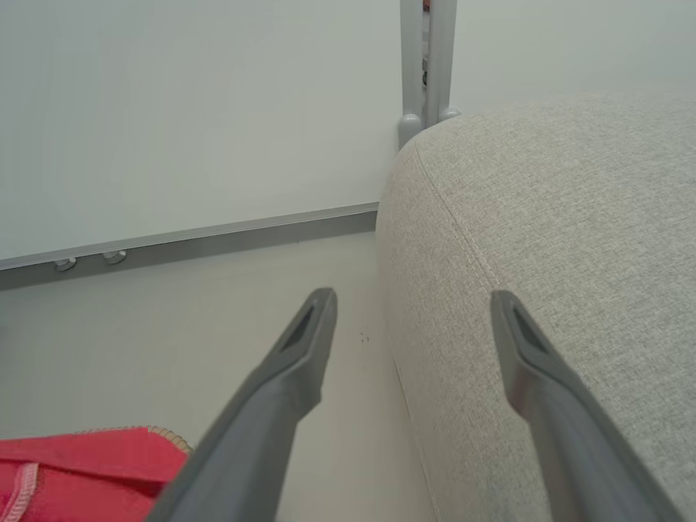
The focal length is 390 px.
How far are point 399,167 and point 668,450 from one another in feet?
1.07

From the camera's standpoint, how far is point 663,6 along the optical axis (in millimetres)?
600

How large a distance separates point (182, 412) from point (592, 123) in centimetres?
62.4

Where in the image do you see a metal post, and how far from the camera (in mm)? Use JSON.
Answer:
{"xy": [440, 56], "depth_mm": 634}

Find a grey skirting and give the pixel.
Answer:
(132, 251)

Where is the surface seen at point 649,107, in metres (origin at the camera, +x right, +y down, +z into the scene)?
(0.265, -0.137, 0.315)

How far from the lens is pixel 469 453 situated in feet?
0.68

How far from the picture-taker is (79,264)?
87.9 cm

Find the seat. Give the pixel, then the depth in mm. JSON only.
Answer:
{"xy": [643, 284], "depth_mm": 178}

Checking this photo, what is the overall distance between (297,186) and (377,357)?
349 millimetres

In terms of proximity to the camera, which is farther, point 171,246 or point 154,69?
point 171,246

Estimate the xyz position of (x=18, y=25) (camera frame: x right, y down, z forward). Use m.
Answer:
(-0.429, -0.307, 0.564)

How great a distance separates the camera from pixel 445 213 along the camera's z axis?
293mm

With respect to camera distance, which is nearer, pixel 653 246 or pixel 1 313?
pixel 653 246

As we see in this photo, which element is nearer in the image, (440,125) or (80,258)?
(440,125)

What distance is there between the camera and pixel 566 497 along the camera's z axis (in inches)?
2.15

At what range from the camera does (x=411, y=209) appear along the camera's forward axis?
13.23 inches

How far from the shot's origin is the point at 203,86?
63.3 centimetres

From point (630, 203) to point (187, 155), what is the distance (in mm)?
658

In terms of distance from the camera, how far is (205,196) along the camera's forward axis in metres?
0.74
